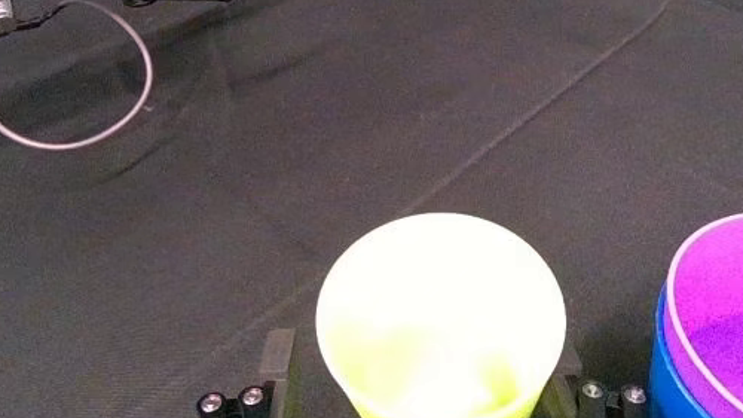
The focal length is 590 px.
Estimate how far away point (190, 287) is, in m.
0.269
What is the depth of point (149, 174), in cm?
33.0
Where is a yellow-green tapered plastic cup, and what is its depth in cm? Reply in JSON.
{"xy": [440, 308], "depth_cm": 18.5}
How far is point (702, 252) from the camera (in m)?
0.153
